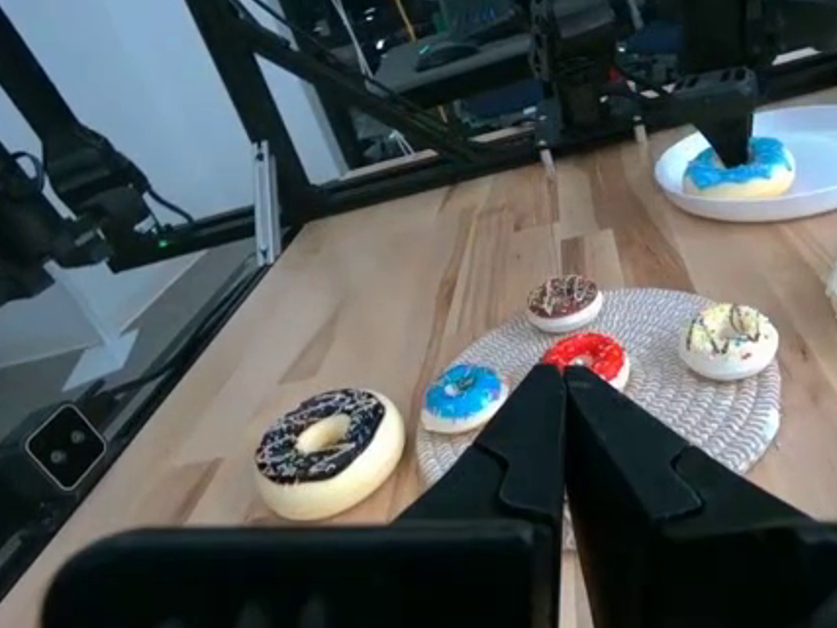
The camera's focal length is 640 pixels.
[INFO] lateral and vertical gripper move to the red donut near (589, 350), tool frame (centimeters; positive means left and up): (-3.2, -9.7)
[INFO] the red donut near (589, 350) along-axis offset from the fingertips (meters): 0.207
